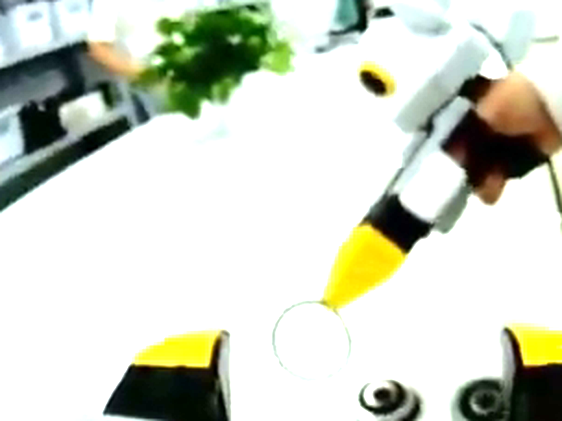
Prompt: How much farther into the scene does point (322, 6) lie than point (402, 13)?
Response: approx. 4470mm

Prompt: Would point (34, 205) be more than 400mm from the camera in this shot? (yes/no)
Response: yes

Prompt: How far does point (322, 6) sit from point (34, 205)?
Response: approx. 4804mm

